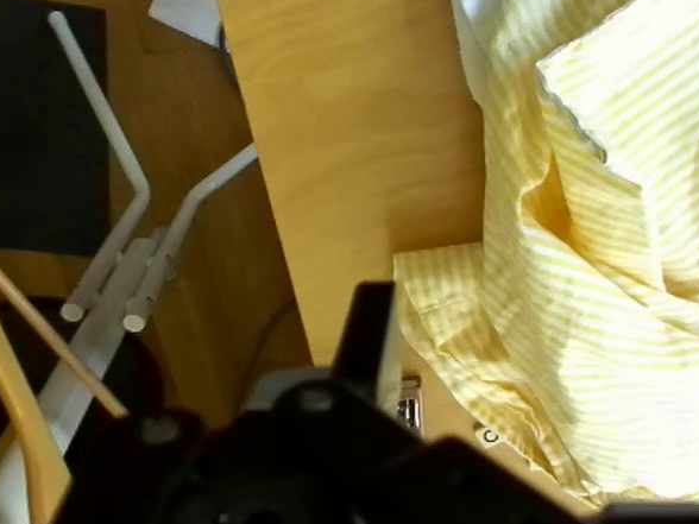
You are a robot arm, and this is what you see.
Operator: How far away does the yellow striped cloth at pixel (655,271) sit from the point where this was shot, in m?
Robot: 0.464 meters
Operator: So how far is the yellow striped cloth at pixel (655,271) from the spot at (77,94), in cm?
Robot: 101.7 centimeters
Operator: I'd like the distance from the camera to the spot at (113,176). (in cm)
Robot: 134.6 centimeters
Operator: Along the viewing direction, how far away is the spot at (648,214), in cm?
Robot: 41.6 centimeters
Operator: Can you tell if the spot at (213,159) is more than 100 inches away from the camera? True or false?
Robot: false
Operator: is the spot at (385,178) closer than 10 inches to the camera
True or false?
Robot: false
